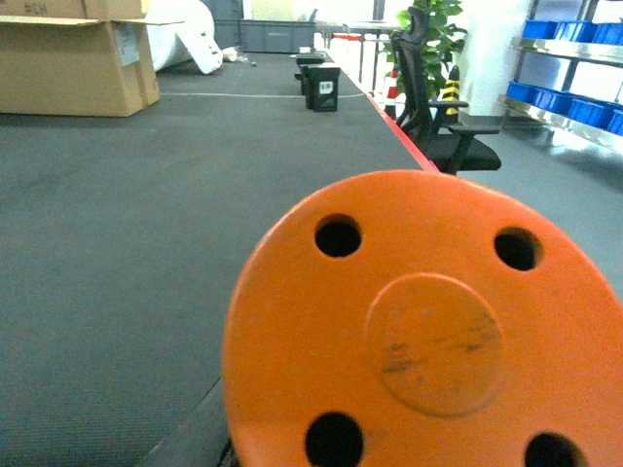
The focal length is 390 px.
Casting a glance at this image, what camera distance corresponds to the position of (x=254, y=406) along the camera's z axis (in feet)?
0.21

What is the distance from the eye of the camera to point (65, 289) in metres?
0.46

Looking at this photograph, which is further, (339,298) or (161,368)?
(161,368)

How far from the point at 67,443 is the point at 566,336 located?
369mm

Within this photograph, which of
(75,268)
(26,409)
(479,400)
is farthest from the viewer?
(75,268)

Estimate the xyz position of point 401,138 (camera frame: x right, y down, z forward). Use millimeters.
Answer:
(220, -277, 1040)

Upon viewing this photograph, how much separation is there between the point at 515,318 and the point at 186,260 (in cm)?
49.5

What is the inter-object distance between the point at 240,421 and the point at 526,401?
4.6 cm

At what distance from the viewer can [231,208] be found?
2.149 feet

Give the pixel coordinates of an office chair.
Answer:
[438, 117]

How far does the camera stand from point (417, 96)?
196.5 centimetres

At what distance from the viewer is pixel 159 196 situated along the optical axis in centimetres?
69.0

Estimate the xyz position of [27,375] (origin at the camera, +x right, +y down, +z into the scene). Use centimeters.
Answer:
(-26.5, 12.1, 35.5)

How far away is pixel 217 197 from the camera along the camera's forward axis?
0.69 m

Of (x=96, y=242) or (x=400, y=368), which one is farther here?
(x=96, y=242)

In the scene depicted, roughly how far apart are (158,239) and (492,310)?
557 millimetres

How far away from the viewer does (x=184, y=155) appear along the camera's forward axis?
0.88 m

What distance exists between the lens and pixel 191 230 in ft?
1.92
